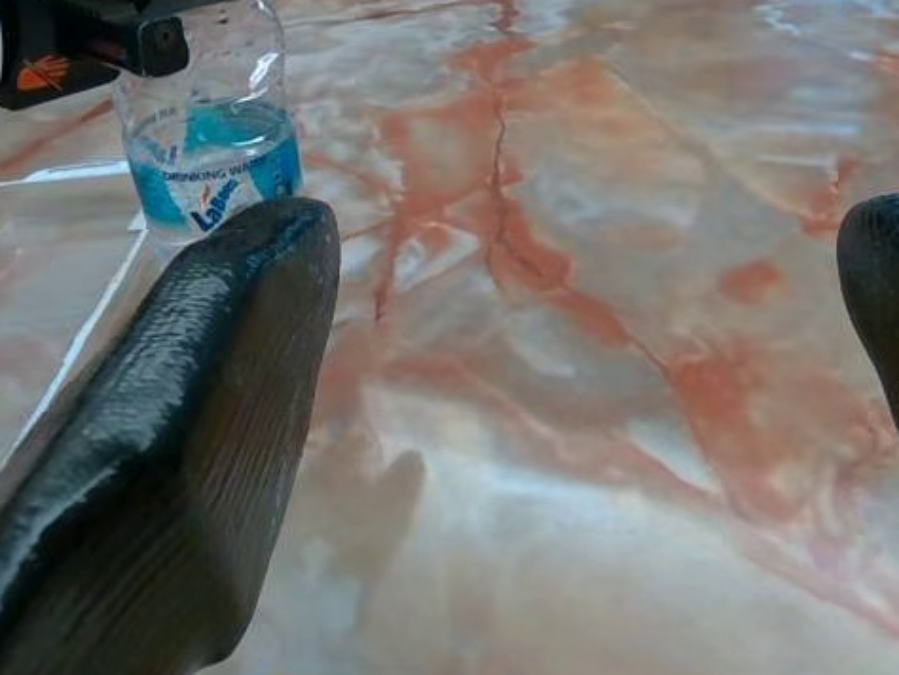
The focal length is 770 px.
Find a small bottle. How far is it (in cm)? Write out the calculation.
Position in the image: (211, 118)
Edge pixels: (123, 148), (289, 106)
Apparent span = sqrt((289 - 123)^2 + (148 - 106)^2) = 171 px
Actual span ≈ 5.0 cm
Distance from the camera = focal length * actual span / apparent span = 770 * 5.0 / 171 = 22.5 cm
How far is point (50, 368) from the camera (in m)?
0.254
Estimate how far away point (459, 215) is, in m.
0.313
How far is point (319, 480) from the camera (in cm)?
20.5
